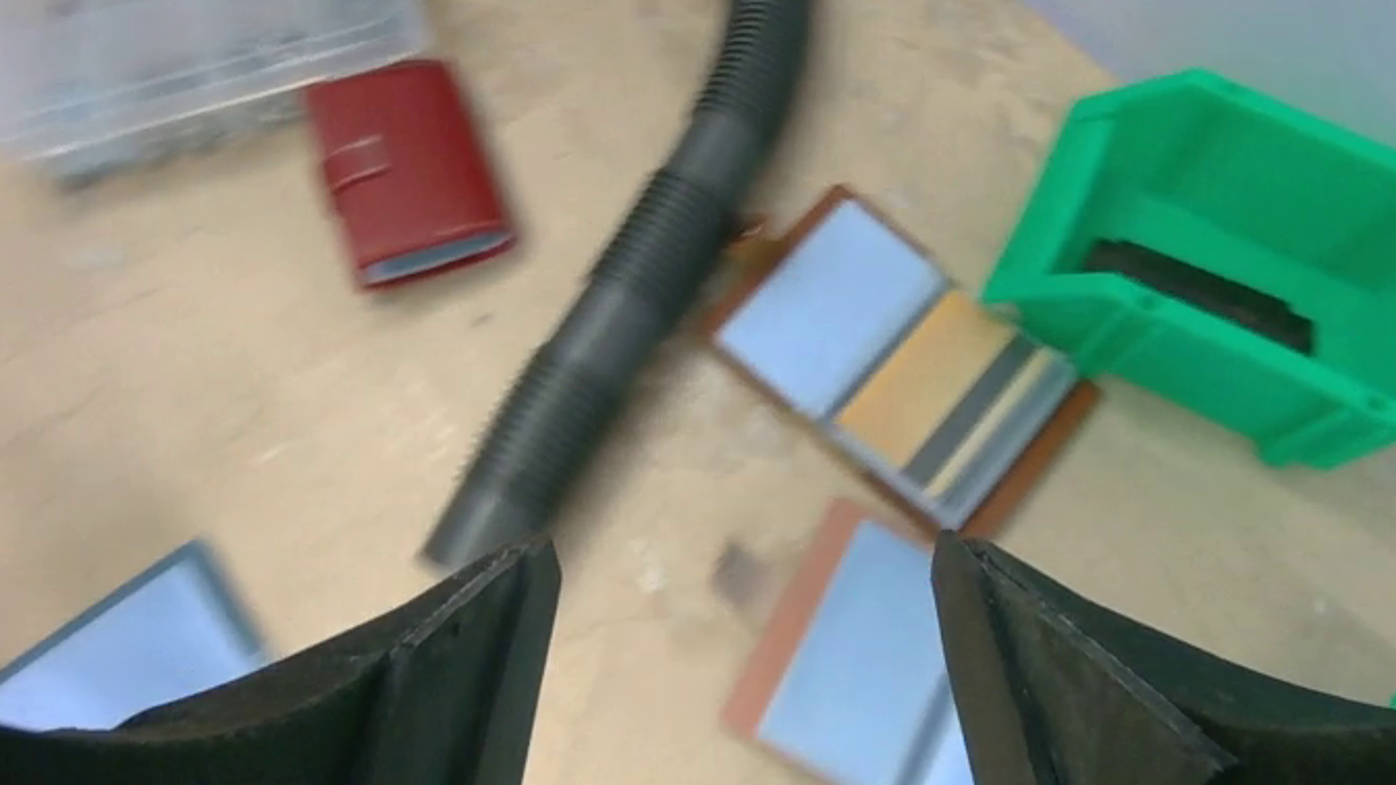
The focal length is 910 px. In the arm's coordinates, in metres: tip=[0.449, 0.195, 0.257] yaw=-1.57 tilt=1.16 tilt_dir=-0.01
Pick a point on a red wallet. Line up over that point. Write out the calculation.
Red wallet: at (401, 152)
Spot straight below the gripper: (733, 683)
Gap right in the picture ≈ -0.154 m
Gap up in the picture ≈ 0.229 m
Picture right, in the arm's axes = (cos(yaw), sin(yaw)) = (cos(-1.57), sin(-1.57)) = (0.001, -1.000)
Picture up, in the arm's axes = (-sin(yaw), cos(yaw)) = (1.000, 0.001)
Move = gap right × picture right + gap up × picture up = -0.154 × (0.001, -1.000) + 0.229 × (1.000, 0.001) = (0.229, 0.154) m
New position = tip + move = (0.449, 0.195) + (0.229, 0.154) = (0.678, 0.349) m
Length of the move = √(0.229² + 0.154²) = 0.276 m
Already lined up (within 0.02 m)? 0.276 ≥ 0.02, so no
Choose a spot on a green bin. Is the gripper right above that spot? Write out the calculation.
Green bin: at (1197, 173)
Spot straight below the gripper: (733, 683)
Gap right in the picture ≈ 0.217 m
Gap up in the picture ≈ 0.220 m
Picture right, in the arm's axes = (cos(yaw), sin(yaw)) = (cos(-1.57), sin(-1.57)) = (0.001, -1.000)
Picture up, in the arm's axes = (-sin(yaw), cos(yaw)) = (1.000, 0.001)
Move = gap right × picture right + gap up × picture up = 0.217 × (0.001, -1.000) + 0.220 × (1.000, 0.001) = (0.220, -0.217) m
New position = tip + move = (0.449, 0.195) + (0.220, -0.217) = (0.669, -0.022) m
Length of the move = √(0.220² + (-0.217)²) = 0.309 m
Lined up (within 0.02 m)? 0.309 ≥ 0.02, so no
